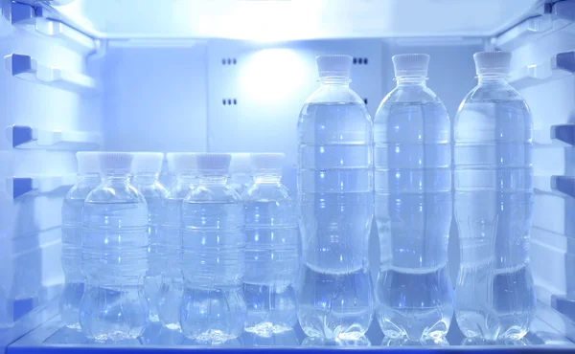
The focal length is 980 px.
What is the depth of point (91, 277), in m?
0.866
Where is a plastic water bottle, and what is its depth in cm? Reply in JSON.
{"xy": [494, 204], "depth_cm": 87.6}
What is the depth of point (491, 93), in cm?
86.6
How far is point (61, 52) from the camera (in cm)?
93.7
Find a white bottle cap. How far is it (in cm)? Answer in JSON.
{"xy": [410, 65], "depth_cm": 84.8}
